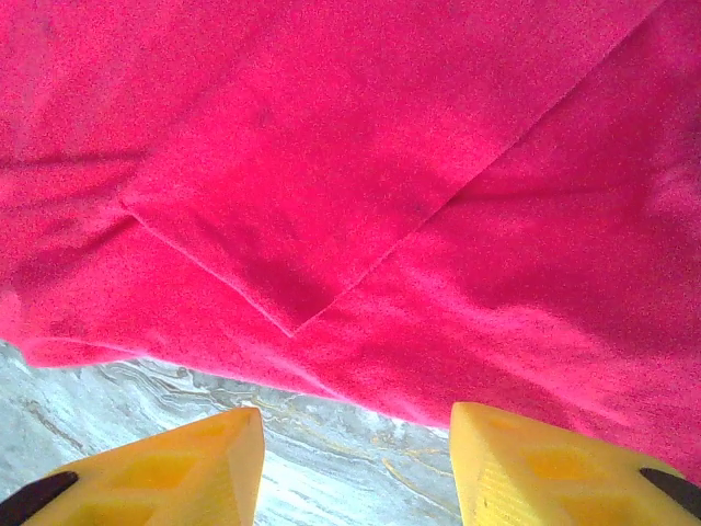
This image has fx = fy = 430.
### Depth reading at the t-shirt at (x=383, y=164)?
about 152 mm

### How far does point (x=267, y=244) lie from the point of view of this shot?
about 174 mm

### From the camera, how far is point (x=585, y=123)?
about 127 mm

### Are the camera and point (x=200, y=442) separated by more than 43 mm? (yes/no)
yes

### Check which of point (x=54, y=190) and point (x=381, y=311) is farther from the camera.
point (x=54, y=190)

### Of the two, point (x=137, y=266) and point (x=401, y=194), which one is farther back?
point (x=137, y=266)

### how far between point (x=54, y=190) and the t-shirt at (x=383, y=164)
about 181 mm

